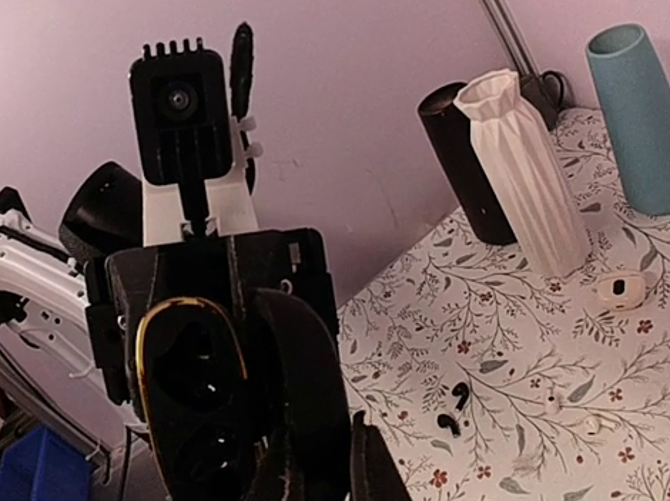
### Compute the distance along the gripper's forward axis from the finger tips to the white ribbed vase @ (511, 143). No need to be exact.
Estimated 36 cm.

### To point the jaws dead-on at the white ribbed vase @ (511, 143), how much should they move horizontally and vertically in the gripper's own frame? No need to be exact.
In the gripper frame, pointing the fingers straight at the white ribbed vase @ (511, 143) calls for a shift of 18 cm to the right and 5 cm down.

